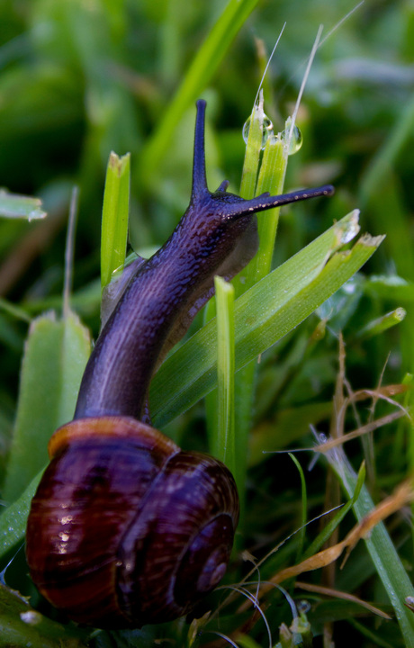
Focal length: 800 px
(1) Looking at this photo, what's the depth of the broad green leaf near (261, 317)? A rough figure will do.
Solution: About 8 centimetres.
